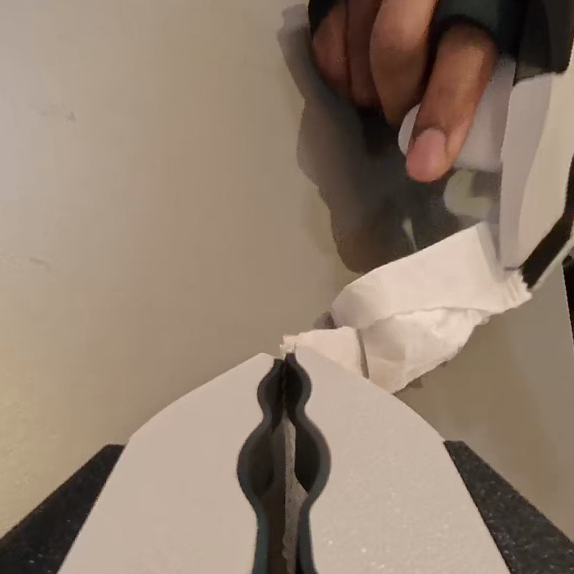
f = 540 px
Guess how far pixel (136, 82) is from the lens.
(1) 0.310 m
(2) 0.704 m
(3) 0.467 m
(4) 0.206 m
Answer: 4
Where along the depth axis is pixel (27, 7), counting from the camera?
(1) 0.193 m
(2) 0.502 m
(3) 0.312 m
(4) 0.120 m
Answer: 1
From pixel (84, 135), how far is pixel (27, 7)?
(1) 0.028 m
(2) 0.016 m
(3) 0.010 m
(4) 0.047 m
Answer: 4
Which is more close to camera, pixel (479, 54) or pixel (107, 353)?
(1) pixel (107, 353)
(2) pixel (479, 54)
Answer: 1
Please tell me the depth of pixel (450, 549) as seen from the camera.
(1) 0.131 m
(2) 0.070 m
Answer: 2
